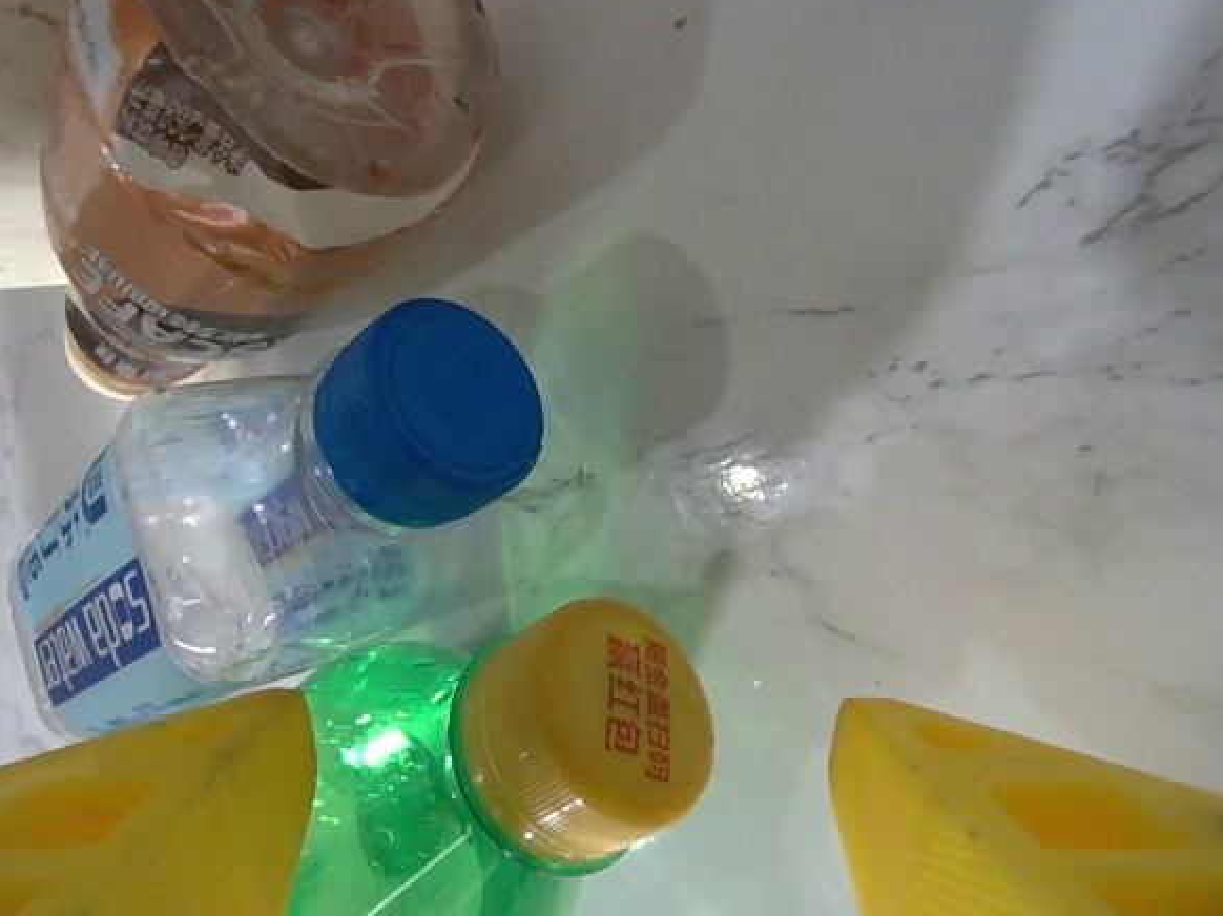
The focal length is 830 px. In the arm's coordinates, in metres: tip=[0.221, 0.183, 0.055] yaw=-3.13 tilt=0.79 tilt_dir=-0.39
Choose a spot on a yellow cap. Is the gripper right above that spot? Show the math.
Yellow cap: pixel (585, 725)
Spot straight below the gripper: (594, 726)
Gap right in the image ≈ -0.001 m
Gap up in the image ≈ 0.000 m
Image right, in the arm's axes = (cos(yaw), sin(yaw)) = (cos(-3.13), sin(-3.13)) = (-1.000, -0.012)
Image up, in the arm's axes = (-sin(yaw), cos(yaw)) = (0.012, -1.000)
Move = gap right × image right + gap up × image up = -0.001 × (-1.000, -0.012) + 0.000 × (0.012, -1.000) = (0.001, 0.000) m
New position = tip + move = (0.221, 0.183) + (0.001, 0.000) = (0.222, 0.183) m
Length of the move = √(0.001² + 0.000²) = 0.001 m
Lined up (within 0.02 m)? 0.001 < 0.02, so yes
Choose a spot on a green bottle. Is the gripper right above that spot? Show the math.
Green bottle: pixel (482, 780)
Spot straight below the gripper: (594, 726)
Gap right in the image ≈ -0.011 m
Gap up in the image ≈ -0.008 m
Image right, in the arm's axes = (cos(yaw), sin(yaw)) = (cos(-3.13), sin(-3.13)) = (-1.000, -0.012)
Image up, in the arm's axes = (-sin(yaw), cos(yaw)) = (0.012, -1.000)
Move = gap right × image right + gap up × image up = -0.011 × (-1.000, -0.012) + (-0.008) × (0.012, -1.000) = (0.011, 0.008) m
New position = tip + move = (0.221, 0.183) + (0.011, 0.008) = (0.232, 0.191) m
Length of the move = √(0.011² + 0.008²) = 0.014 m
Lined up (within 0.02 m)? 0.014 < 0.02, so yes
